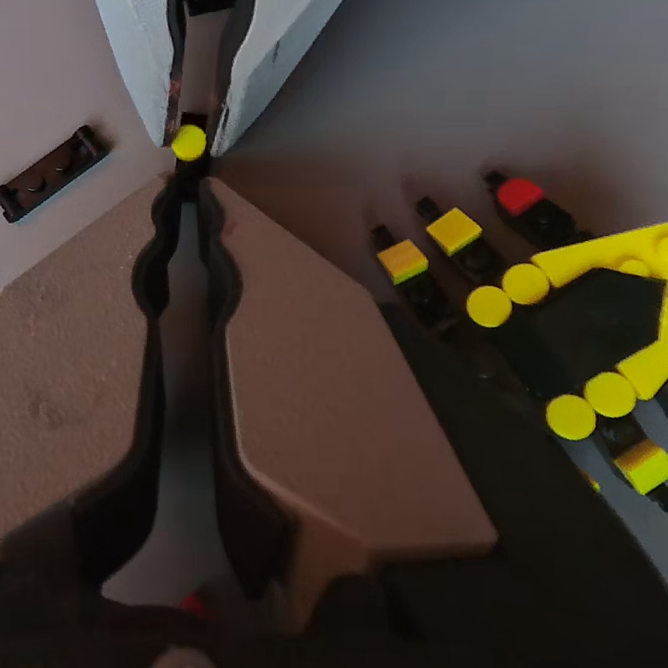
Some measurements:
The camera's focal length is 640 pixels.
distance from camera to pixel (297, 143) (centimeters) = 15.5
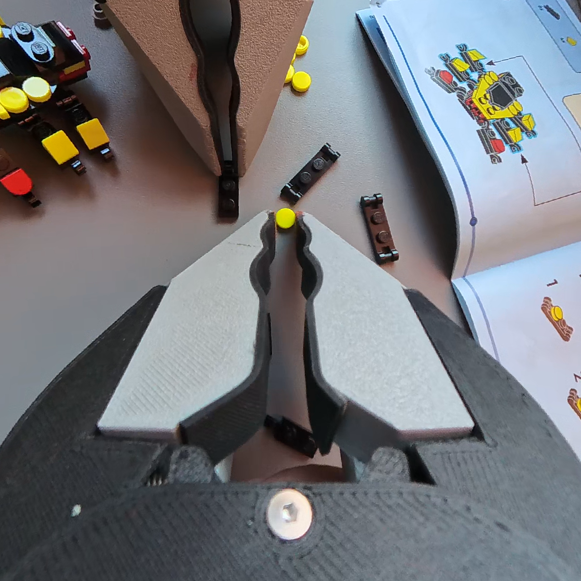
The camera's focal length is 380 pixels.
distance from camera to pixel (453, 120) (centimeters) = 14.6
